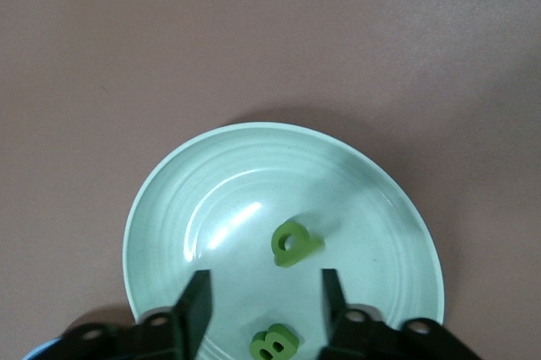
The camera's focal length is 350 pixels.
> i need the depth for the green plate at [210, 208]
The camera is 232 mm from the green plate.
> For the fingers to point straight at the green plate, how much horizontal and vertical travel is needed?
It needs 41 mm to the left and 18 mm up.
